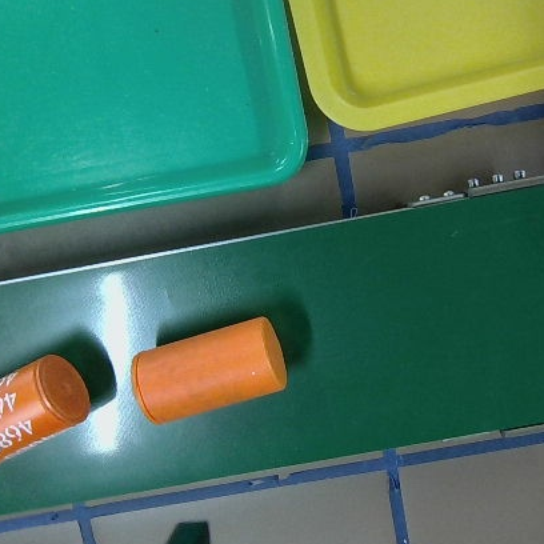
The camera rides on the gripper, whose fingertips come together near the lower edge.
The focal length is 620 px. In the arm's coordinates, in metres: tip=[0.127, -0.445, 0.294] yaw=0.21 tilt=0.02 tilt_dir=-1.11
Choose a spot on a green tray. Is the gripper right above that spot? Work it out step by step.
Green tray: pixel (443, 320)
Spot straight below the gripper: (367, 352)
Gap right in the picture: about 0.047 m
Gap up in the picture: about 0.020 m
Picture right, in the arm's axes = (cos(yaw), sin(yaw)) = (cos(0.21), sin(0.21)) = (0.978, 0.208)
Picture up, in the arm's axes = (-sin(yaw), cos(yaw)) = (-0.208, 0.978)
Move = gap right * picture right + gap up * picture up = 0.047 * (0.978, 0.208) + 0.020 * (-0.208, 0.978) = (0.042, 0.029) m
Target = tip + move = (0.127, -0.445) + (0.042, 0.029) = (0.169, -0.416) m
Length of the move = sqrt(0.042^2 + 0.029^2) = 0.051 m
Lined up (within 0.02 m)? 0.051 >= 0.02, so no
